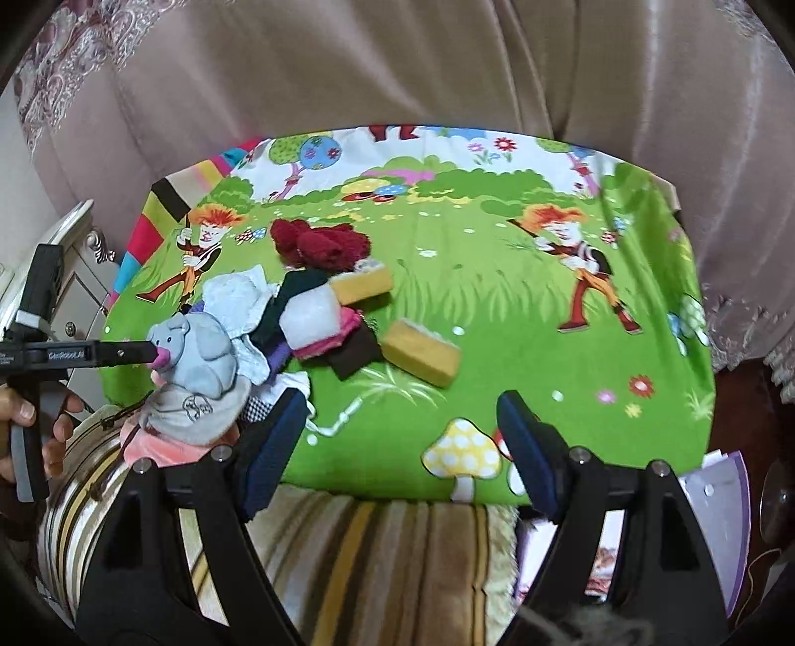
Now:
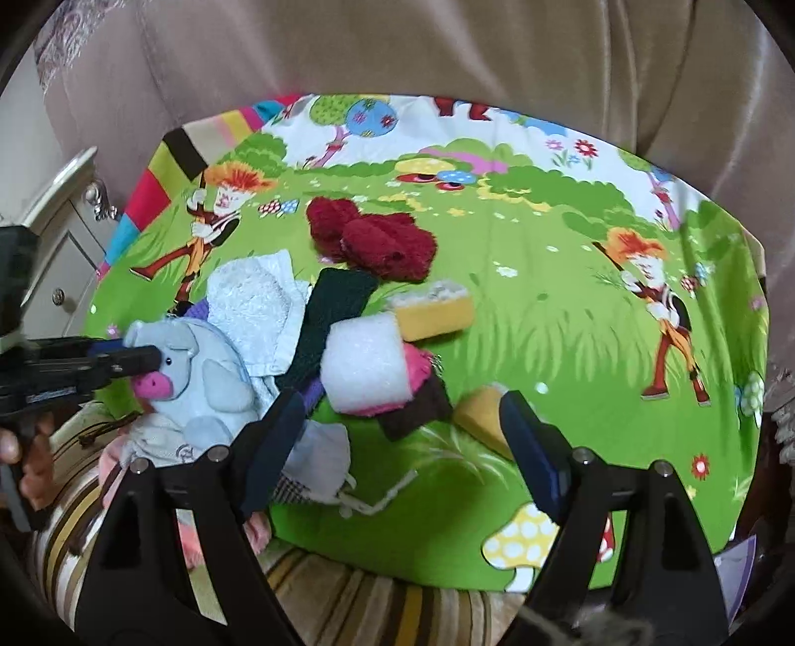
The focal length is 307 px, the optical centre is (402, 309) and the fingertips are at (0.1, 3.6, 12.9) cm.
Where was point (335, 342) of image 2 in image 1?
[289, 308]
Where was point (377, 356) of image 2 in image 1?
[319, 312]
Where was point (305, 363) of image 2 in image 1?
[270, 326]
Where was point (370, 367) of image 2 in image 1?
[314, 319]
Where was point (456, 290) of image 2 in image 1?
[375, 265]
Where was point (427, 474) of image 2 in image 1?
[370, 401]
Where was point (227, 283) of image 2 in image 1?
[216, 285]
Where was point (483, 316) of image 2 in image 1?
[408, 287]
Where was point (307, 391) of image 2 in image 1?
[276, 349]
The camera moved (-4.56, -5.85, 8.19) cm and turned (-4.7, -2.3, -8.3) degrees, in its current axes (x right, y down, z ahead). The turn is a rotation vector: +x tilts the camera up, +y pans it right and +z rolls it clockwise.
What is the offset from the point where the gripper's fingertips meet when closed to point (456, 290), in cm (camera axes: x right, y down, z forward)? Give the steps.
Same point in image 1: (375, 265)
Lens distortion: small
With the camera's turn undone = (375, 265) rotated by (4.7, 2.3, 8.3) degrees = (396, 237)
Parallax in x = 396 − 456 = -60 px
Pixels from centre = 396 − 402 = -6 px
Depth = (focal length × move right − pixels from centre × move ahead) / parallax = (307 × (-4.56) − (-6) × 8.19) / (-60) = (-1399.92 − (-49.14)) / (-60) = -1350.78 / (-60) = 22.5 cm
Right of the camera = (x − centre x) × depth / focal length = (456 − 402) × 22.5 / 307 = 4.0 cm
Down from the camera = (y − centre y) × depth / focal length = (290 − 309) × 22.5 / 307 = -1.4 cm
From the fingertips = (right, down, depth) − fingertips = (4.0, -1.4, 22.5) − (0.1, 3.6, 12.9) = (3.9, -5.0, 9.6) cm
Would closing now pinch that exact spot? no
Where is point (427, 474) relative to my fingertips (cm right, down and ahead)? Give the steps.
Same point in image 1: (370, 401)
Lens distortion: too large to triangulate
Depth ≈ 19.3 cm
Right of the camera ≈ 1.8 cm
Down from the camera ≈ 11.6 cm
From the fingertips = (right, down, depth) − fingertips = (1.8, 11.6, 19.3) − (0.1, 3.6, 12.9) = (1.7, 8.0, 6.4) cm
Would closing now pinch that exact spot? no
